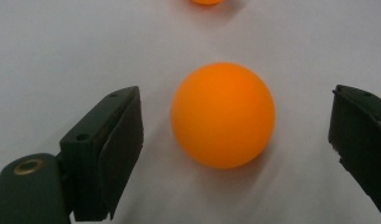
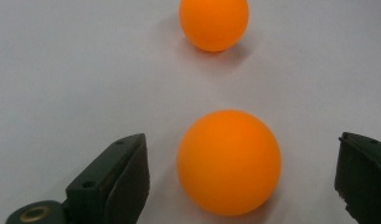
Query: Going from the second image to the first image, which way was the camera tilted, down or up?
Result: down
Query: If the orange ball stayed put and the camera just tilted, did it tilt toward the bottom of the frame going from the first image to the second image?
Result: no
